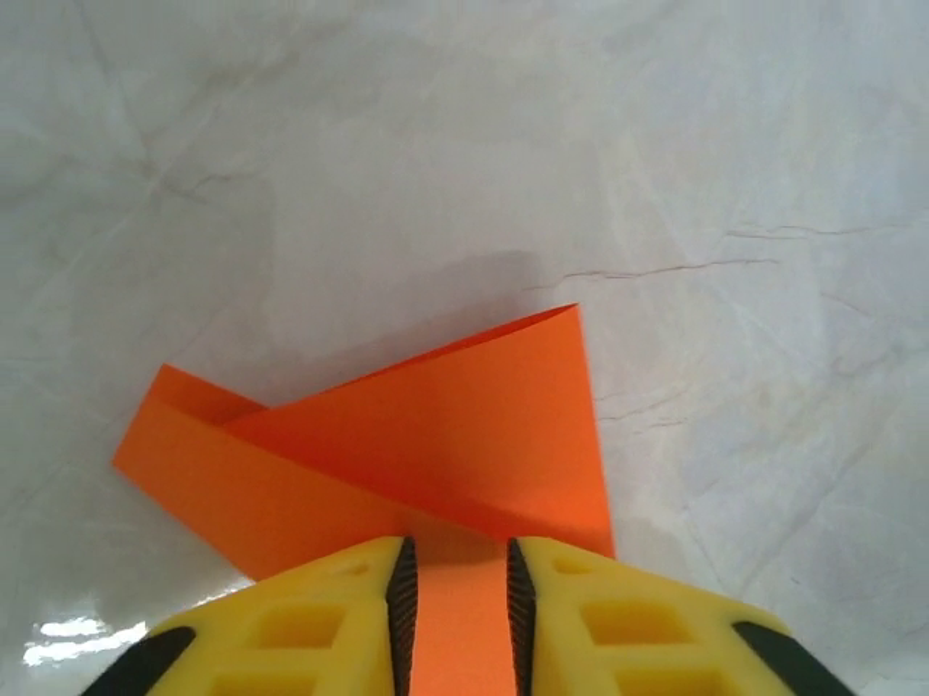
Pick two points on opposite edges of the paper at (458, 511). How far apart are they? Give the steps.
Actual size ≈ 7.5 cm
Edge pixels: (217, 548), (605, 490)
Size in pixels = √((605 − 217)² + (548 − 490)²) = 392 px
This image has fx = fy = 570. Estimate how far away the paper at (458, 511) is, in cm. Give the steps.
Distance from the camera = focal length × actual size ÷ size in pixels = 570 × 7.5 ÷ 392 = 10.9 cm
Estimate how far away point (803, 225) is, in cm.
14.3
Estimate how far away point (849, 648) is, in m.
0.191
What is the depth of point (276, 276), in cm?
9.1
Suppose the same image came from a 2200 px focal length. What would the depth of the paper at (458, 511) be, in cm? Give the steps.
Distance from the camera = focal length × actual size ÷ size in pixels = 2200 × 7.5 ÷ 392 = 42.1 cm
